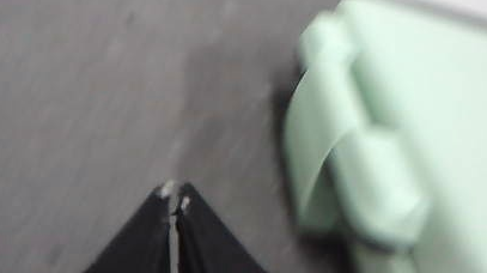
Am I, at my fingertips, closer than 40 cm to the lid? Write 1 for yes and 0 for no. 1
